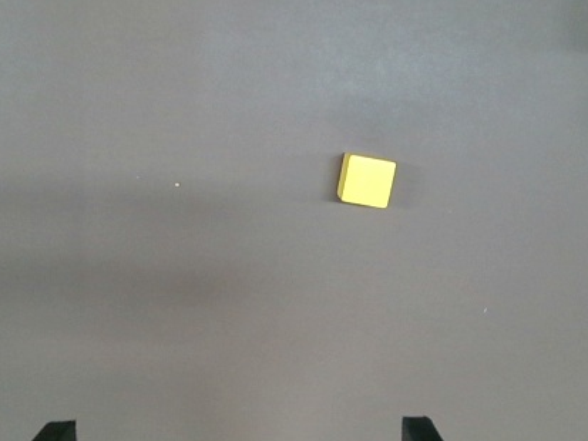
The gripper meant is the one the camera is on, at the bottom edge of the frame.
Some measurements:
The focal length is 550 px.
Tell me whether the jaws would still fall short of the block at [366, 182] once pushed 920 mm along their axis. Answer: No
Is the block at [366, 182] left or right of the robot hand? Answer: right
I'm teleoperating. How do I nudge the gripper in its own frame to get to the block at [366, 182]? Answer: Right by 110 mm, up by 59 mm and forward by 428 mm
